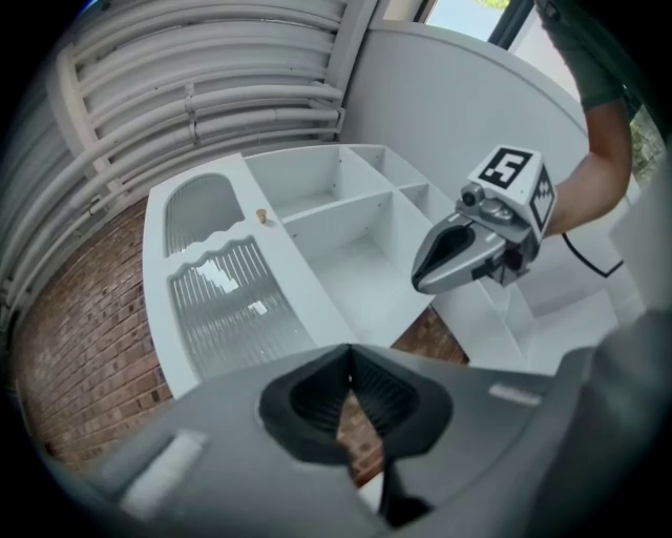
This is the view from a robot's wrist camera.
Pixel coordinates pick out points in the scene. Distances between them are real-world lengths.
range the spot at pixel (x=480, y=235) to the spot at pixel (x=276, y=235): 309 mm
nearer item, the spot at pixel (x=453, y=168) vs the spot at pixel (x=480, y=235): the spot at pixel (x=480, y=235)
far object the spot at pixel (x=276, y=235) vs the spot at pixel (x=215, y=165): the spot at pixel (x=215, y=165)
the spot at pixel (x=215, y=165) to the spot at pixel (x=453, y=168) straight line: 1106 mm
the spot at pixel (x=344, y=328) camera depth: 239 mm
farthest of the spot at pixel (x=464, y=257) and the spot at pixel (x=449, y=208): the spot at pixel (x=449, y=208)
